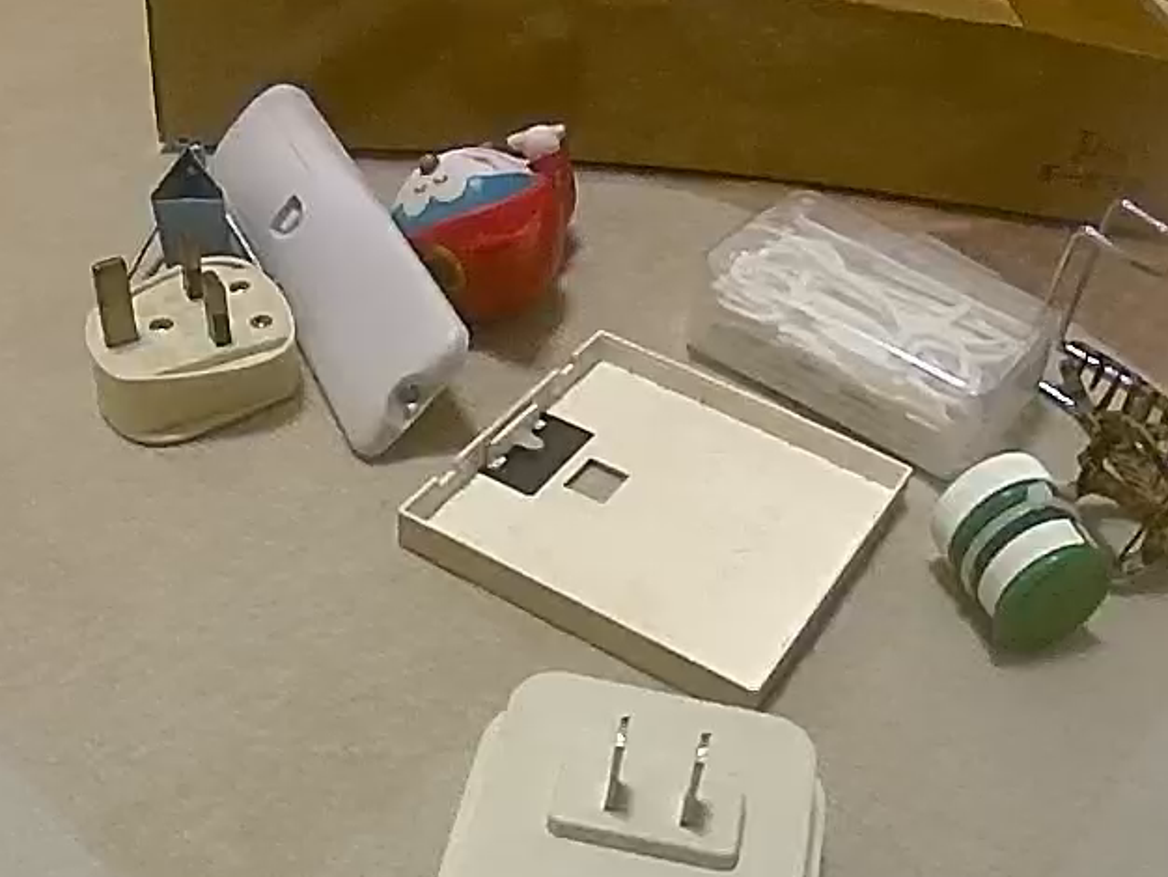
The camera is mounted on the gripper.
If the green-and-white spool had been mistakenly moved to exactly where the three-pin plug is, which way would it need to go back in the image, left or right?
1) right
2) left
1

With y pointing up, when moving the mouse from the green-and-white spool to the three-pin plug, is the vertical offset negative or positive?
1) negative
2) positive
2

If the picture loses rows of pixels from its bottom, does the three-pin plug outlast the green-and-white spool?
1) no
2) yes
2

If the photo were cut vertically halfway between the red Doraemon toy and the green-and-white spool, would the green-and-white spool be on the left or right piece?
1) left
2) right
2

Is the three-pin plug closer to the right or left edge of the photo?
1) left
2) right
1

